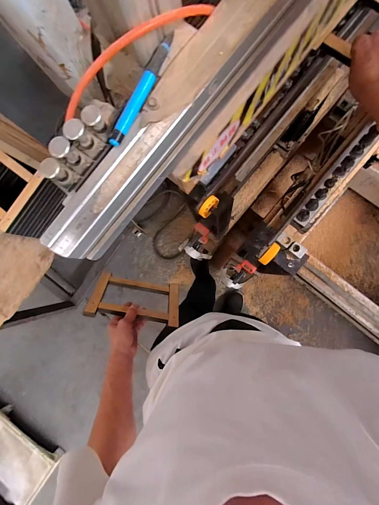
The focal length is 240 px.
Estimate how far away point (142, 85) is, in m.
0.238
